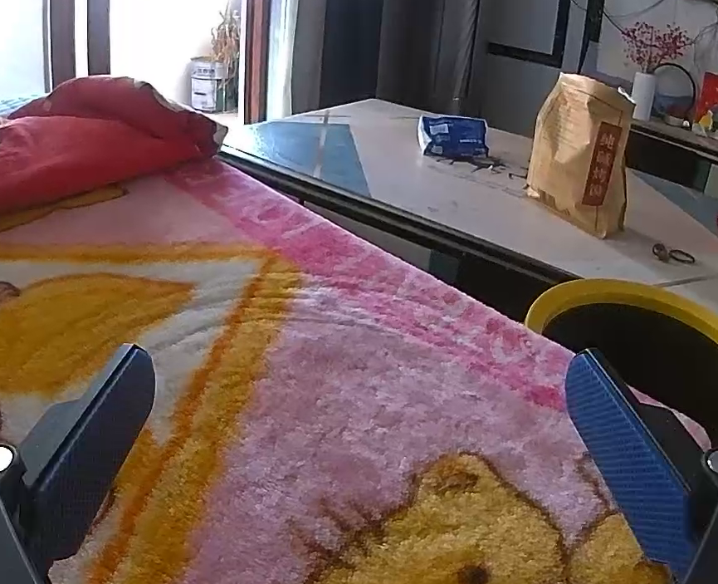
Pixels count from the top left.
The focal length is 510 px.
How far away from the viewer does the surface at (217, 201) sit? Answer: 48.3cm.
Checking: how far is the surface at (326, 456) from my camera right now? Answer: 24.6cm.
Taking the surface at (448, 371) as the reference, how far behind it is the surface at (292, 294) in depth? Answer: 5.6cm.
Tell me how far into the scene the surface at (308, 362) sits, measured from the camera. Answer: 30.6cm.
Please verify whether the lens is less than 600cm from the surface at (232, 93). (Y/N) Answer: Y.
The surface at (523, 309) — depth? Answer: 76.4cm.
